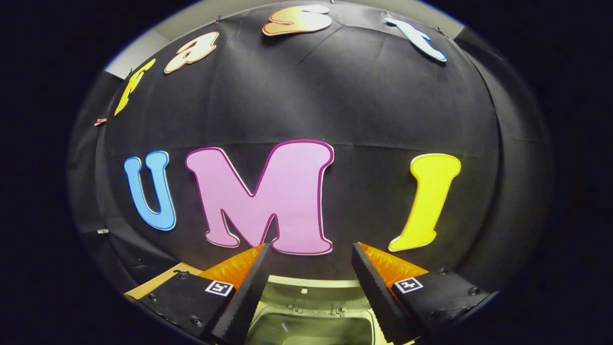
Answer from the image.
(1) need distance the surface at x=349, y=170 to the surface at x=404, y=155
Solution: 11.7 centimeters
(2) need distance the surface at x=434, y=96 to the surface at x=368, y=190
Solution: 29.5 centimeters
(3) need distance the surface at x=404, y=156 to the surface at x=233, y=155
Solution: 33.8 centimeters
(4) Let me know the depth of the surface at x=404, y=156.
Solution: 27.7 centimeters
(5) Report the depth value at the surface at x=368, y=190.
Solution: 29.8 centimeters
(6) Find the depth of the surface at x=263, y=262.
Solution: 11.1 centimeters
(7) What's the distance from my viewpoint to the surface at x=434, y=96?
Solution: 24.7 centimeters
